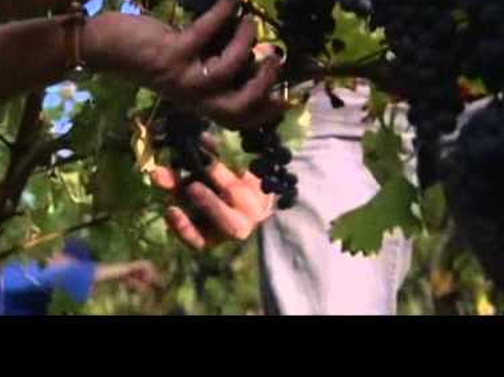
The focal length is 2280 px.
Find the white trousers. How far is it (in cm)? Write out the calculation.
Pixel: (308, 227)
Edges: (326, 313), (340, 91)
Apparent size = sqrt((340 - 326)^2 + (313 - 91)^2) = 222 px
True size: about 33.6 cm
Distance from the camera = focal length * true size / apparent size = 2280 * 33.6 / 222 = 345.1 cm
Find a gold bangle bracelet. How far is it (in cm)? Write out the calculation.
Pixel: (74, 39)
Edges: (72, 72), (74, 4)
Apparent size = sqrt((74 - 72)^2 + (72 - 4)^2) = 68 px
True size: about 6.5 cm
Distance from the camera = focal length * true size / apparent size = 2280 * 6.5 / 68 = 217.9 cm
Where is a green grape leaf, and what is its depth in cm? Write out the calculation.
Pixel: (379, 218)
Edges: (341, 243), (416, 193)
Apparent size = sqrt((416 - 341)^2 + (243 - 193)^2) = 90 px
True size: about 9.8 cm
Distance from the camera = focal length * true size / apparent size = 2280 * 9.8 / 90 = 248.3 cm
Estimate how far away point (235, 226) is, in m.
2.97
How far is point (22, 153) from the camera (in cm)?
298.3
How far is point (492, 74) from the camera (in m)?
2.06
